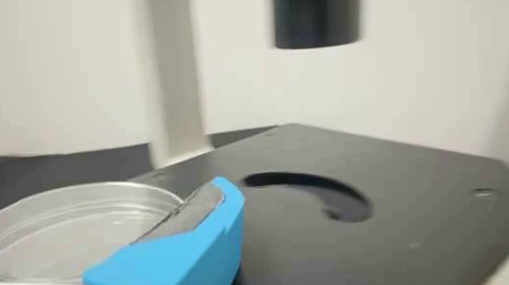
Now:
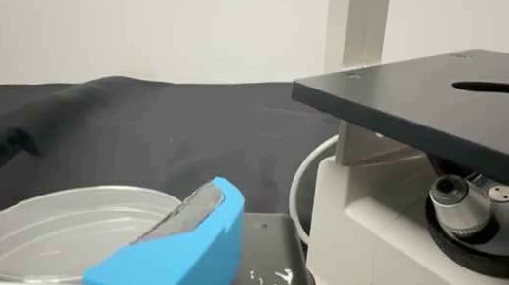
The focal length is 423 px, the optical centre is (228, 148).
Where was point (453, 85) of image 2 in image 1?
[246, 179]
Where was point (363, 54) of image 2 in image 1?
[185, 143]
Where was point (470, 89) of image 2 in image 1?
[262, 180]
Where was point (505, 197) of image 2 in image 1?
hidden
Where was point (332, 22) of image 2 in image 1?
[152, 118]
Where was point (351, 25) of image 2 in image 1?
[168, 120]
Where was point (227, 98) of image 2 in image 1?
[118, 163]
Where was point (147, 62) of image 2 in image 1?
[31, 135]
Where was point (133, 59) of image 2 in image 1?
[14, 135]
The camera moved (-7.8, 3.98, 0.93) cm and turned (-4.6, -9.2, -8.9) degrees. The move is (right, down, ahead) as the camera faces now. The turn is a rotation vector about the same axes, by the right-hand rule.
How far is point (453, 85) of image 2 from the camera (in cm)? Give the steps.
Match in image 1: (246, 179)
Lens distortion: small
Without the rotation = (246, 179) rotated by (4.6, 9.2, 8.9) degrees = (312, 153)
Parallax in x = 312 - 453 = -141 px
Pixels from centre = 312 - 228 = 84 px
Depth = (focal length × move right - pixels from centre × move ahead) / parallax = (423 × (-7.8) - 84 × 0.93) / (-141) = (-3299.4 - 78.12) / (-141) = -3377.52 / (-141) = 24.0 cm
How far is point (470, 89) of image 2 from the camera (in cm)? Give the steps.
Match in image 1: (262, 180)
Lens distortion: small
Without the rotation = (262, 180) rotated by (4.6, 9.2, 8.9) degrees = (328, 157)
Parallax in x = 328 - 470 = -142 px
Pixels from centre = 328 - 228 = 100 px
Depth = (focal length × move right - pixels from centre × move ahead) / parallax = (423 × (-7.8) - 100 × 0.93) / (-142) = (-3299.4 - 93) / (-142) = -3392.4 / (-142) = 23.9 cm
